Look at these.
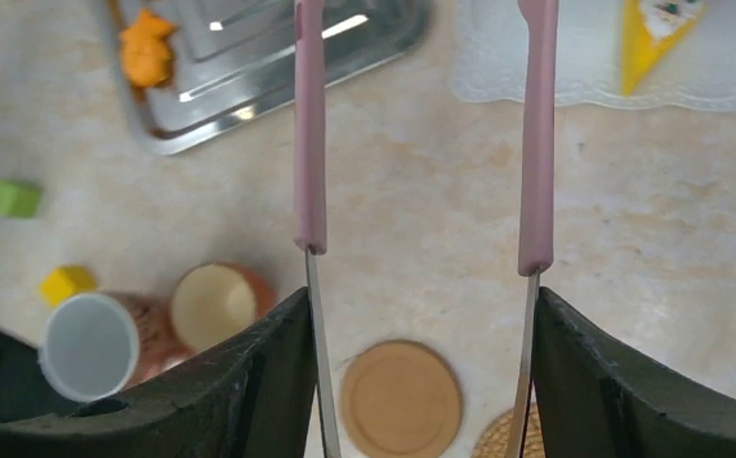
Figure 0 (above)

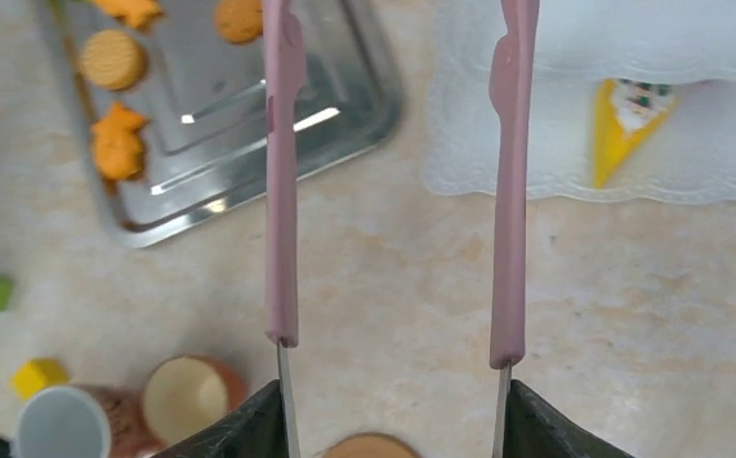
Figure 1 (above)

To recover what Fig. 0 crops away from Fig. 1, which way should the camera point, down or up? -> up
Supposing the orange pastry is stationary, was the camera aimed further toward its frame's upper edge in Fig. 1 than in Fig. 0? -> yes
